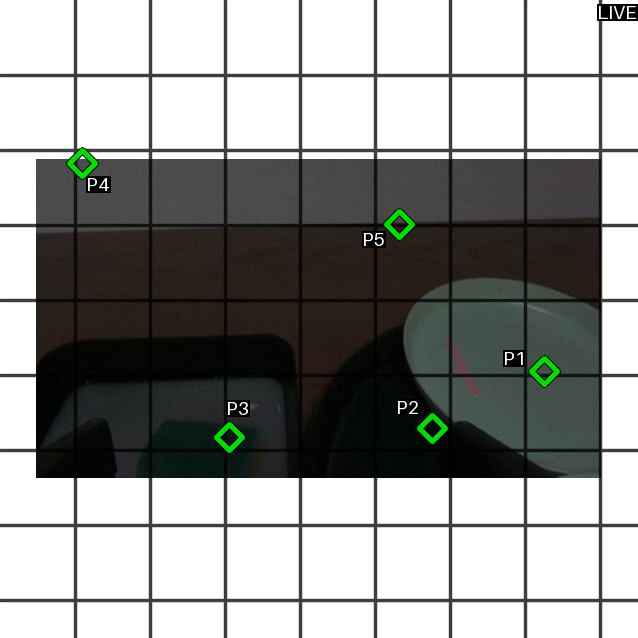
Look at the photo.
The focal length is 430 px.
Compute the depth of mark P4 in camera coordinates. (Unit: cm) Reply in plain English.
Mark P4 appears at a camera distance of 50.8 centimetres.
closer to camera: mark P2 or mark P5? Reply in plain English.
For mark P2 versus mark P5, closer to the camera is mark P2.
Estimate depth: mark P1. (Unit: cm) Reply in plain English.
The estimated depth of mark P1 from the camera is 34.4 centimetres.
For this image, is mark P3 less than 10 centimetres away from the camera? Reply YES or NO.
NO
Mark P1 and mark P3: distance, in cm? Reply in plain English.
In the real scene, mark P1 and mark P3 are separated by 24.4 centimetres, point to point.
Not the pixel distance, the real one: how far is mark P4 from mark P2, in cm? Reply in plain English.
Mark P4 and mark P2 sit about 51.1 centimetres from each other.
